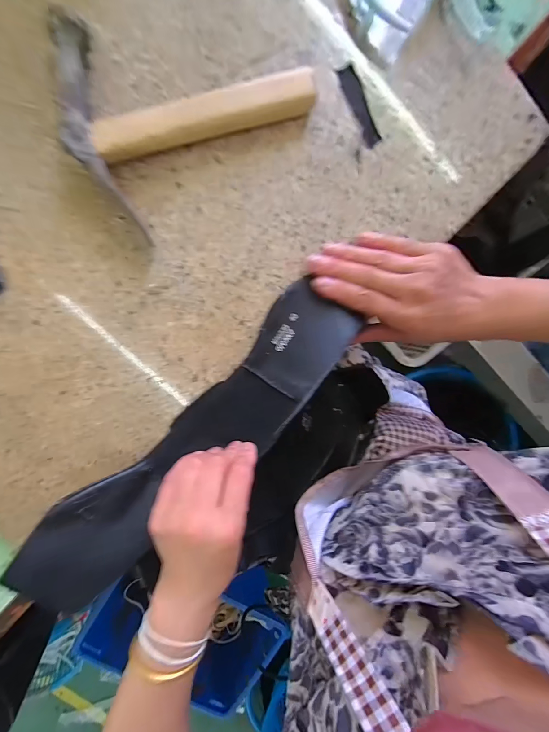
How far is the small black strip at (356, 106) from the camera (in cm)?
24.2
